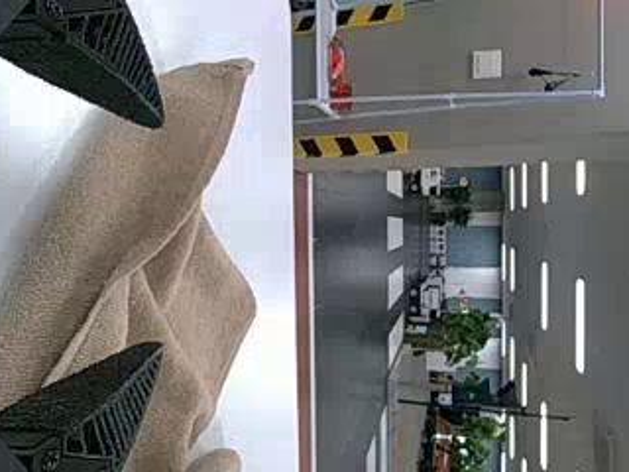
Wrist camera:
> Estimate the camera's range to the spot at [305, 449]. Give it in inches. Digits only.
119.3
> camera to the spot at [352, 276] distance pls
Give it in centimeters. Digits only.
441.4
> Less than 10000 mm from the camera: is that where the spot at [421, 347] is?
Yes
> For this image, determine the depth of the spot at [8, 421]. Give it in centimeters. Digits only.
13.4
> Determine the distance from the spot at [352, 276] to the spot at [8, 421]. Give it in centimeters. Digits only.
432.4
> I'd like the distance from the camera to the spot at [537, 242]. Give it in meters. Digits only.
7.031
